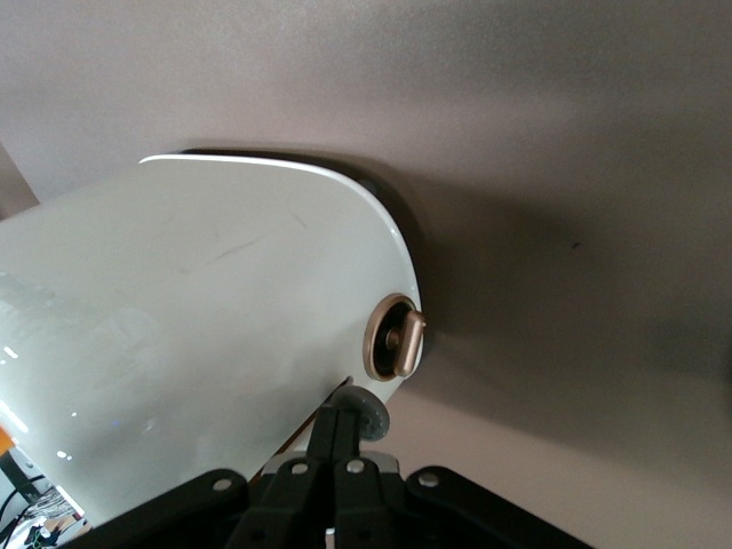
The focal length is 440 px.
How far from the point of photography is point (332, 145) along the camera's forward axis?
0.706 feet

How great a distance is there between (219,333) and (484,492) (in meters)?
0.090

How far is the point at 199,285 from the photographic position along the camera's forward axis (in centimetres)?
14.7

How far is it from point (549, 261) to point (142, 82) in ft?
0.878

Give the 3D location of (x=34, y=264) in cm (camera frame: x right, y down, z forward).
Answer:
(-11.9, -0.4, 15.4)

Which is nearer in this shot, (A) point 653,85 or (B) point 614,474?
(A) point 653,85

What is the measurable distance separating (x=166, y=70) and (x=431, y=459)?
307 mm

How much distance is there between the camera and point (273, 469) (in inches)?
4.48

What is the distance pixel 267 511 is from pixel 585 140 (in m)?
0.146

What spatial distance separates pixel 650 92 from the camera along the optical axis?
13.2 centimetres

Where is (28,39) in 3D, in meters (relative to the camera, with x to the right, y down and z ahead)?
(-0.262, -0.181, 0.335)

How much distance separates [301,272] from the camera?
16.4cm

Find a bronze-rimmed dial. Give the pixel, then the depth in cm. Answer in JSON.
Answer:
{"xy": [395, 337], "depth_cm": 19.3}

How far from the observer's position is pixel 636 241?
0.515 ft

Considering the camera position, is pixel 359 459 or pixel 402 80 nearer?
pixel 359 459

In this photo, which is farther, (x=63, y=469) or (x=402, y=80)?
(x=402, y=80)

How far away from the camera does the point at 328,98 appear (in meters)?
0.202

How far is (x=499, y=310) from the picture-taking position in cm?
20.9
